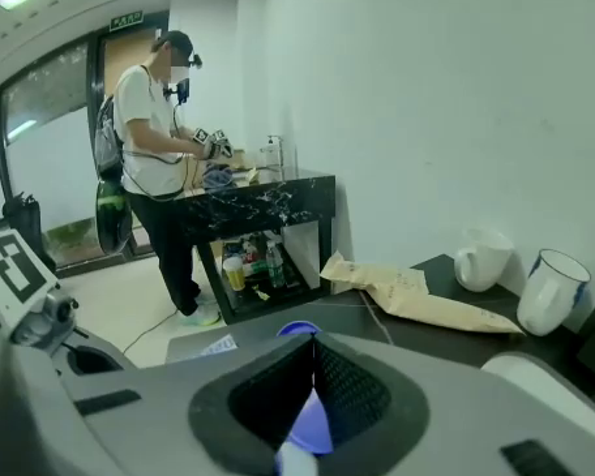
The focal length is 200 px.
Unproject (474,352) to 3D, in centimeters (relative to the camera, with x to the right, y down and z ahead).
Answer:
(19.1, 12.7, 14.9)

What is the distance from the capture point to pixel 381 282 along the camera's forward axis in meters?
0.229

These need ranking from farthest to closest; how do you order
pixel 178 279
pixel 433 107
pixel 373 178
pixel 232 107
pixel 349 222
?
pixel 232 107 > pixel 178 279 > pixel 349 222 > pixel 373 178 > pixel 433 107

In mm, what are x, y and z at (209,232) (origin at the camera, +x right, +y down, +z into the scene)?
(-265, -16, 569)

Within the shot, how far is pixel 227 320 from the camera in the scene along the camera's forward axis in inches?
29.46

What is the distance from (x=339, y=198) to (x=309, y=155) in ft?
0.976

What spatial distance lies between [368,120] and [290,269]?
0.748 metres

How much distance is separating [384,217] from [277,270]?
21.19 inches

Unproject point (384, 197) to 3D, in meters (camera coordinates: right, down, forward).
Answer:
(0.213, -0.101, 0.453)

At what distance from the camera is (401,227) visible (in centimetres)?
41.8

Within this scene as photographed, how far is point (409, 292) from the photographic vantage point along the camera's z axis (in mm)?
212

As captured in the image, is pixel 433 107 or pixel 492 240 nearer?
pixel 492 240

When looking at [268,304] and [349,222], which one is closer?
[349,222]

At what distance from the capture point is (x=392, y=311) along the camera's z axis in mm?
211

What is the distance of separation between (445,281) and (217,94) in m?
1.934

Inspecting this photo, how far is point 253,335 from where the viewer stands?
0.689 ft

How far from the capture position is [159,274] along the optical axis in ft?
5.339

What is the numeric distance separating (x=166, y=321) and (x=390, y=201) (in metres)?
1.484

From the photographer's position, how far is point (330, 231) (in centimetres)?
74.4

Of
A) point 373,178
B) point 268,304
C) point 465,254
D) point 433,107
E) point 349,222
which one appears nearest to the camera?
point 465,254

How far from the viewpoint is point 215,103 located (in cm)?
142.1

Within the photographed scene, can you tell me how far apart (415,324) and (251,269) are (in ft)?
2.837

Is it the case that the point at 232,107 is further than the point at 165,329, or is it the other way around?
the point at 232,107
